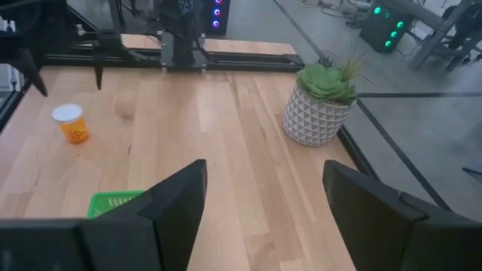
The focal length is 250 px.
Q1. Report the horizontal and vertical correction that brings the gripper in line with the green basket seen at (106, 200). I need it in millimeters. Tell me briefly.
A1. About 206 mm to the left and 156 mm down.

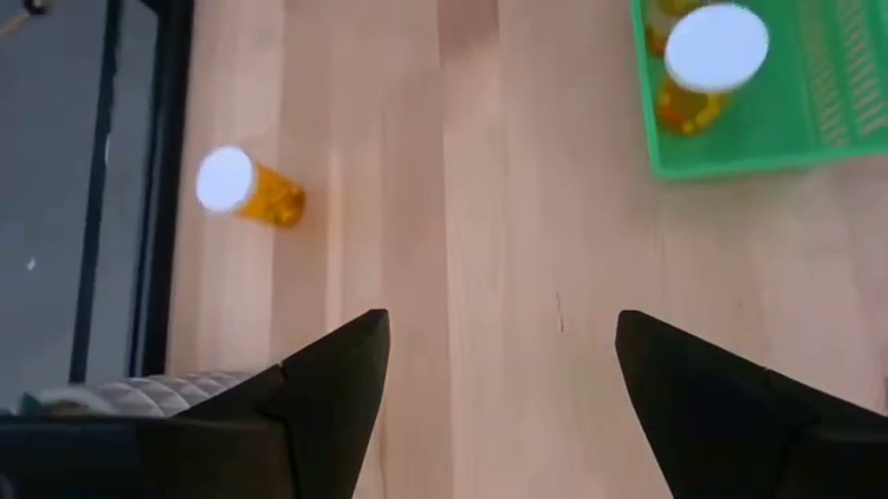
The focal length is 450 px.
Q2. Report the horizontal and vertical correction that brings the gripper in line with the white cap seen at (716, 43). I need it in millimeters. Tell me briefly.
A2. About 126 mm to the right and 79 mm up.

